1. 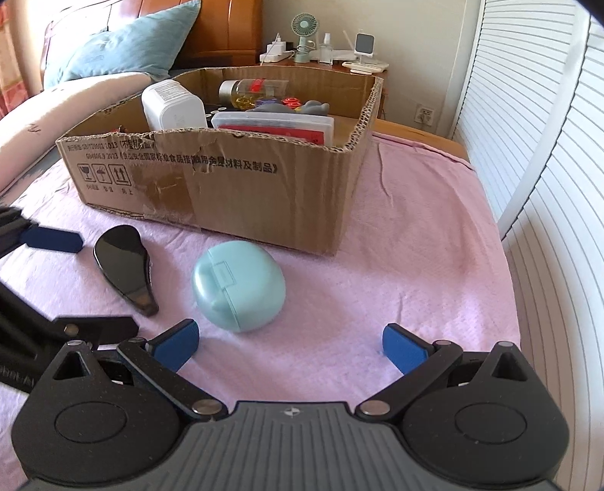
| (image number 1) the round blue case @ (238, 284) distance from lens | 14.3 cm |
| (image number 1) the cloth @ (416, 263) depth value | 18.6 cm |
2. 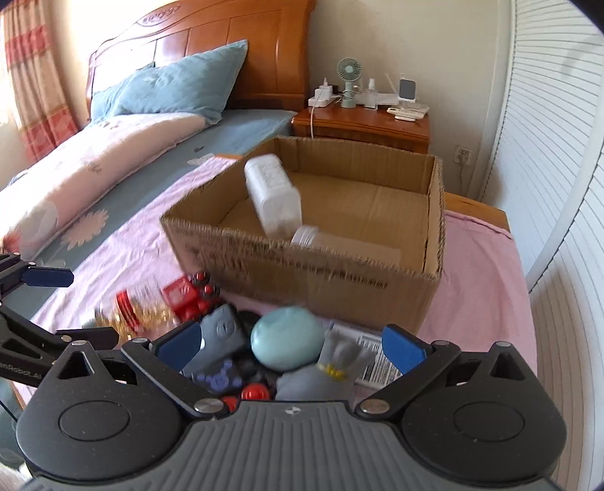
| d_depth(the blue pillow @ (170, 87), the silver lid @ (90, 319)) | 69.5 cm |
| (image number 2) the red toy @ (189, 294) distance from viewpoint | 24.3 cm |
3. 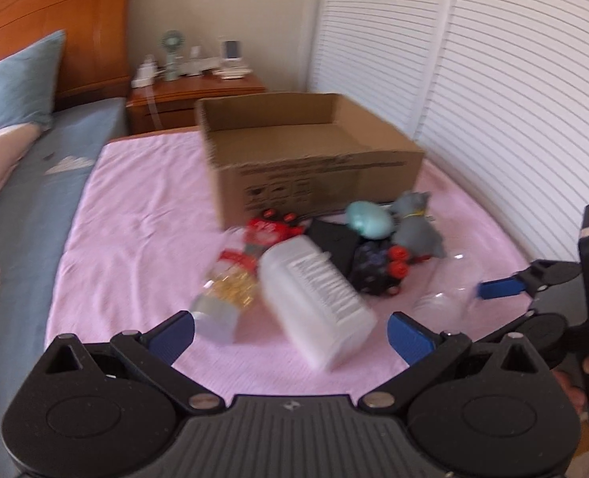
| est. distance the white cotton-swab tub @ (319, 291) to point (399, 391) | 12.1 cm |
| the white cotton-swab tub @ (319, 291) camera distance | 18.3 cm |
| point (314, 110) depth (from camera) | 49.8 cm |
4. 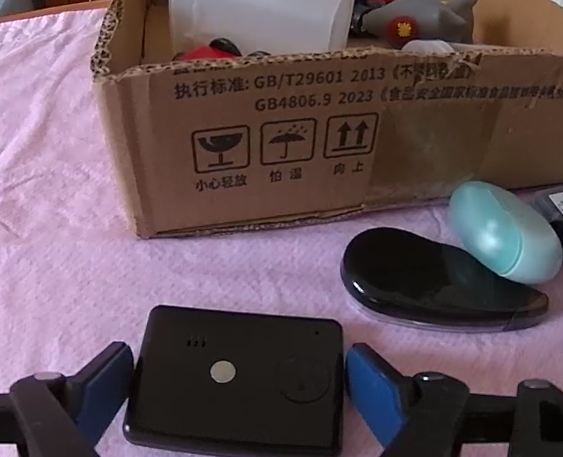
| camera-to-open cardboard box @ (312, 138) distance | 17.4 cm |
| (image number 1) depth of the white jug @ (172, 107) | 19.4 cm |
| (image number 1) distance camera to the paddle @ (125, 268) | 15.8 cm |
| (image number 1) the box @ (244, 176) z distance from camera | 14.9 cm |
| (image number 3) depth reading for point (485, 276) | 29.4 cm |
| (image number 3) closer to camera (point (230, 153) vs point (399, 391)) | point (399, 391) |
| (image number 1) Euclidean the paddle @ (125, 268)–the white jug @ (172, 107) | 13.1 cm |
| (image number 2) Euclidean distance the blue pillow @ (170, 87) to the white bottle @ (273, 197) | 103.4 cm |
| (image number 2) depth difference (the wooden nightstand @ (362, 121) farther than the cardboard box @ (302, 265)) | 63.6 cm |
